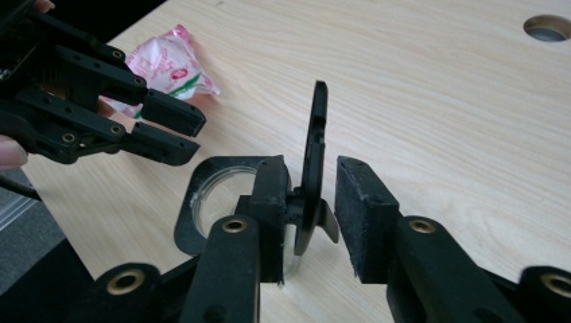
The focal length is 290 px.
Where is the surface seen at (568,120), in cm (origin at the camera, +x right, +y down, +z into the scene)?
(26.6, -3.8, 27.3)

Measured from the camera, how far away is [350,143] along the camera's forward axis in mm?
303

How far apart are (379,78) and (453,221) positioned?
0.179 metres

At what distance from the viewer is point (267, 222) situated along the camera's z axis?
0.076 metres

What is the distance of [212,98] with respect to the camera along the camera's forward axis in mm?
375

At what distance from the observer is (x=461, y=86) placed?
0.315 m

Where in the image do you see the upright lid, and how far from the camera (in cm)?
(314, 135), 9.6 cm

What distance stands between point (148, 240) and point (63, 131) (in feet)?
0.552

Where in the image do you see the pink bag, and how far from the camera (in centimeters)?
(164, 63), 34.5 centimeters

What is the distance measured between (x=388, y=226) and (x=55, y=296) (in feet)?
1.453

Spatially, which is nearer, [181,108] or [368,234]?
[368,234]

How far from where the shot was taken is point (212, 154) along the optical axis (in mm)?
330

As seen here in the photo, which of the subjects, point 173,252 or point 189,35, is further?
point 189,35

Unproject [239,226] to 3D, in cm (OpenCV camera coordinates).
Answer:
(-1.1, 1.6, 7.3)

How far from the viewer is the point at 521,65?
1.034ft

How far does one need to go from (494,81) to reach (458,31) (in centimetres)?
9.0

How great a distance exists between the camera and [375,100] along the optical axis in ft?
1.071

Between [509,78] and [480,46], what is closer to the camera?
[509,78]

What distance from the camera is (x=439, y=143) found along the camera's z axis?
0.285 metres
